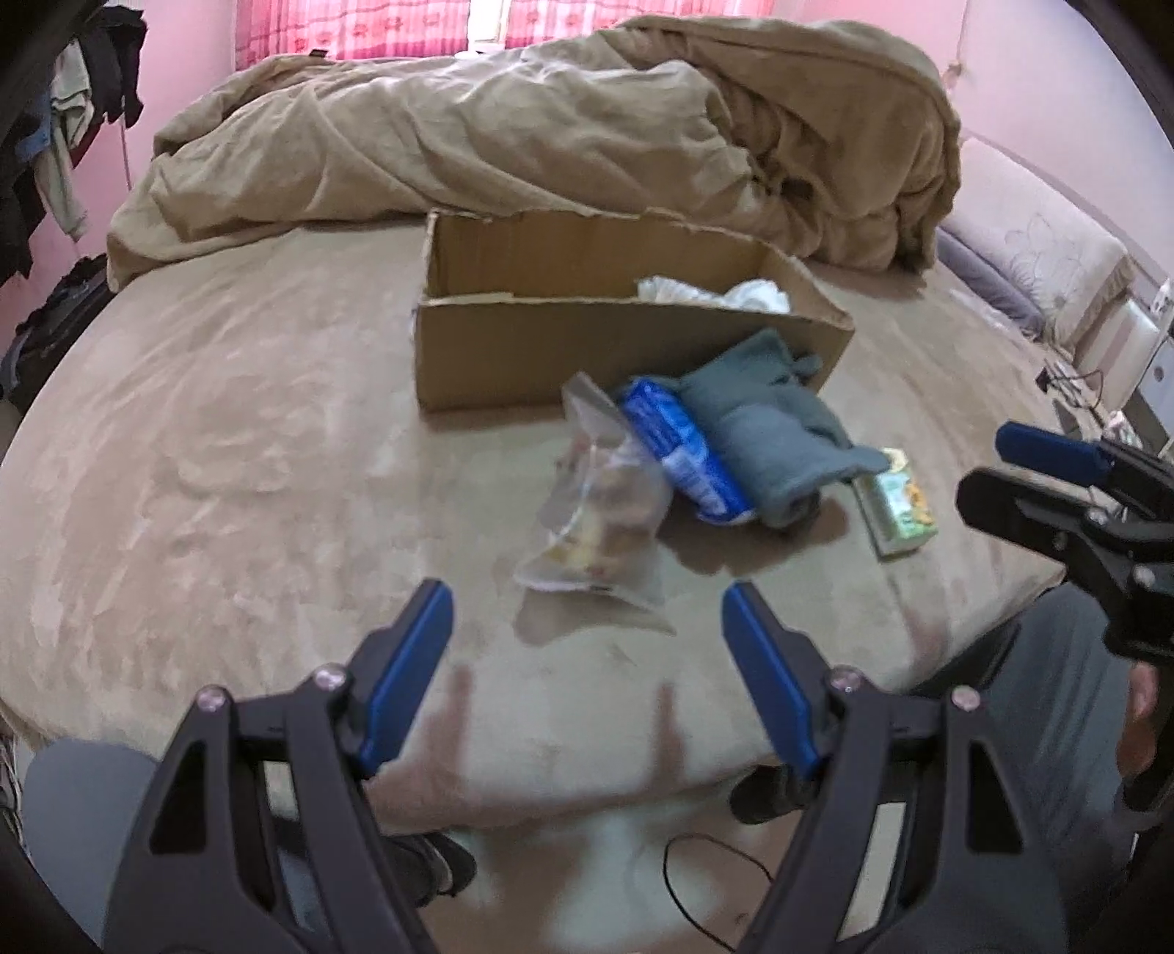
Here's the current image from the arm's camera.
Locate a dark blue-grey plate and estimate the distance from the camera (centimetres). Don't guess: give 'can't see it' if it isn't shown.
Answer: can't see it
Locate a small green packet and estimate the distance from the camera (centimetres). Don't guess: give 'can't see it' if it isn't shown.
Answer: (899, 507), 21.4 cm
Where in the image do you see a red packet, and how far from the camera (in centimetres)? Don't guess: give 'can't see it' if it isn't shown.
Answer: can't see it
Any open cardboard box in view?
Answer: Yes.
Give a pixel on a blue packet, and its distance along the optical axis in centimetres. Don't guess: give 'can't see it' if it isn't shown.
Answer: (679, 448), 17.9 cm
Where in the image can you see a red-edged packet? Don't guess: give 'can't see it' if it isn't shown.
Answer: can't see it
